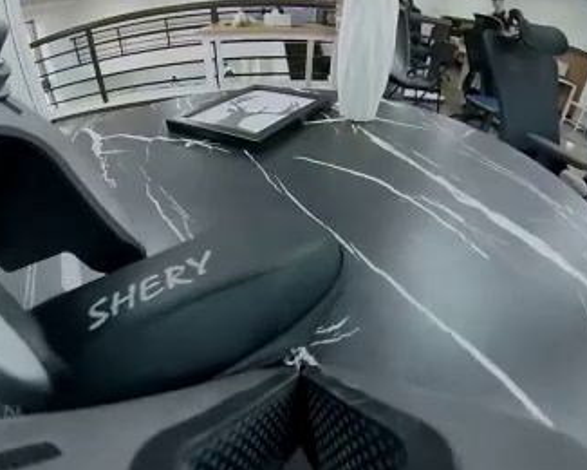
- What's the range from the camera to the spot at pixel (416,349)?
A) 131.9 centimeters B) 28.7 centimeters C) 61.5 centimeters D) 13.4 centimeters
- D
- whats closer to the camera the spot at pixel (488,105) or the spot at pixel (497,76)
A) the spot at pixel (488,105) B) the spot at pixel (497,76)
- B
- depth from camera for the spot at pixel (508,214)
A) 38.0 centimeters B) 22.2 centimeters
- B
- Is the spot at pixel (174,73) further back in the scene than the spot at pixel (553,264)?
A) No B) Yes
- B
- From where this photo was taken, how far away is the spot at pixel (85,362)?
A) 0.9 centimeters B) 1.8 centimeters C) 3.7 centimeters D) 7.6 centimeters
- D
- What is the distance between the spot at pixel (416,349) and the spot at pixel (174,73), measured point to point?
A) 336.7 centimeters B) 193.5 centimeters C) 111.2 centimeters D) 585.9 centimeters
- A
- Straight-line distance, the spot at pixel (497,76) to the spot at pixel (85,362)?
A) 35.6 centimeters B) 69.0 centimeters C) 133.5 centimeters
- C
